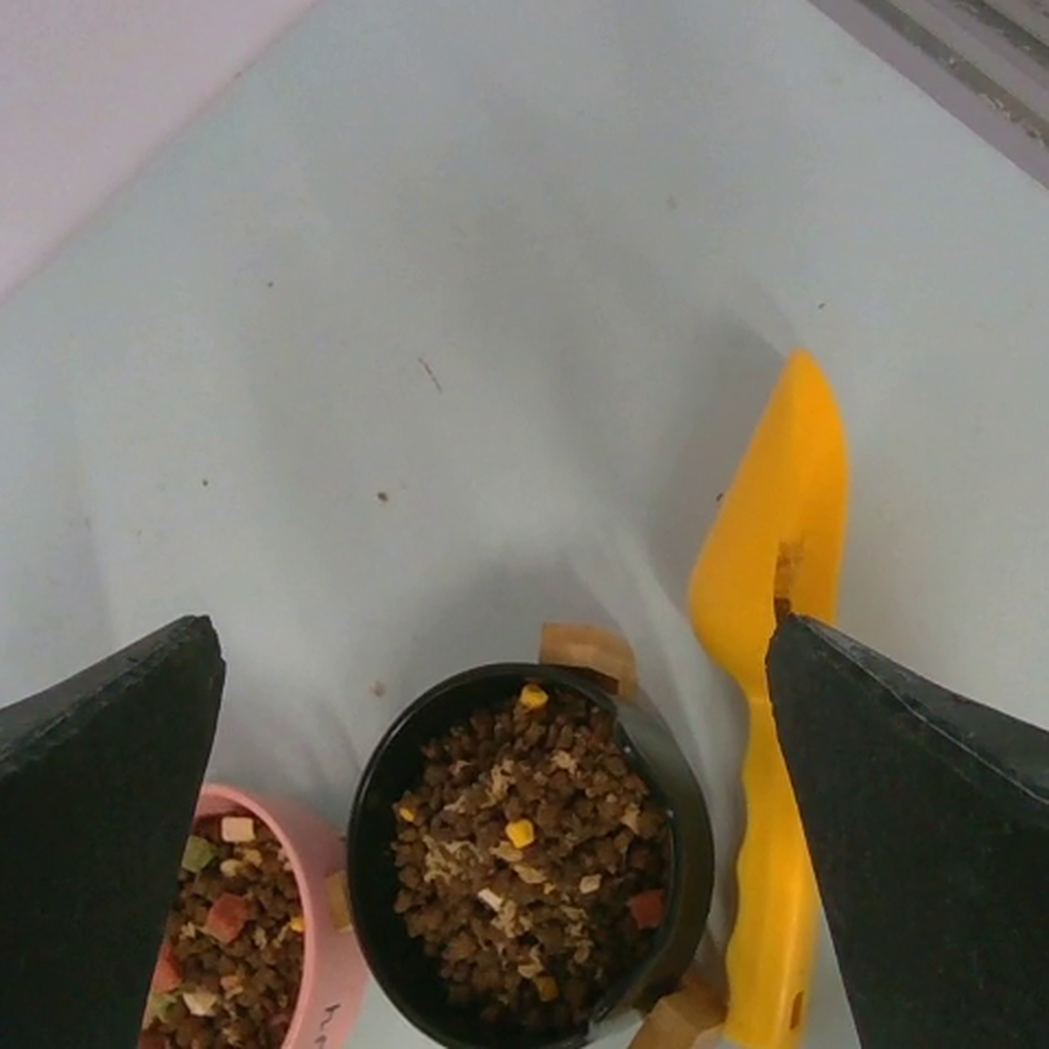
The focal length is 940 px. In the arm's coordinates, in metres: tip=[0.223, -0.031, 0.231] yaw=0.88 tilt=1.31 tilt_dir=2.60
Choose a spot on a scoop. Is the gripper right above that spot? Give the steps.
Scoop: at (770, 558)
Going straight down, the gripper lands at: (797, 787)
Error right in the picture ~ 0.010 m, ignoring height (the point only appears left of the landing spot because of the viewpoint)
Error up in the picture ~ 0.067 m
Picture right, in the arm's axes = (cos(yaw), sin(yaw)) = (cos(0.88), sin(0.88)) = (0.637, 0.771)
Picture up, in the arm's axes = (-sin(yaw), cos(yaw)) = (-0.771, 0.637)
Move = error right * picture right + error up * picture up = 0.010 * (0.637, 0.771) + 0.067 * (-0.771, 0.637) = (-0.045, 0.050) m
Goal = tip + move = (0.223, -0.031) + (-0.045, 0.050) = (0.178, 0.019) m
Distance to move = sqrt((-0.045)**2 + 0.050**2) = 0.067 m
Lined up (within 0.02 m)? 0.067 >= 0.02, so no
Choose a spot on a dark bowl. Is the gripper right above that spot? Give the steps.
Dark bowl: at (486, 687)
Going straight down, the gripper lands at: (797, 787)
Error right in the picture ~ -0.097 m
Error up in the picture ~ 0.035 m
Picture right, in the arm's axes = (cos(yaw), sin(yaw)) = (cos(0.88), sin(0.88)) = (0.637, 0.771)
Picture up, in the arm's axes = (-sin(yaw), cos(yaw)) = (-0.771, 0.637)
Move = error right * picture right + error up * picture up = -0.097 * (0.637, 0.771) + 0.035 * (-0.771, 0.637) = (-0.089, -0.052) m
Goal = tip + move = (0.223, -0.031) + (-0.089, -0.052) = (0.134, -0.083) m
Distance to move = sqrt((-0.089)**2 + (-0.052)**2) = 0.103 m
Lined up (within 0.02 m)? 0.103 >= 0.02, so no
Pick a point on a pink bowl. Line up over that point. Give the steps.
Pink bowl: at (331, 988)
Going straight down, the gripper lands at: (797, 787)
Error right in the picture ~ -0.168 m
Error up in the picture ~ -0.067 m
Picture right, in the arm's axes = (cos(yaw), sin(yaw)) = (cos(0.88), sin(0.88)) = (0.637, 0.771)
Picture up, in the arm's axes = (-sin(yaw), cos(yaw)) = (-0.771, 0.637)
Move = error right * picture right + error up * picture up = -0.168 * (0.637, 0.771) + (-0.067) * (-0.771, 0.637) = (-0.055, -0.172) m
Goal = tip + move = (0.223, -0.031) + (-0.055, -0.172) = (0.168, -0.203) m
Distance to move = sqrt((-0.055)**2 + (-0.172)**2) = 0.181 m
Lined up before moving (within 0.02 m)? 0.181 >= 0.02, so no
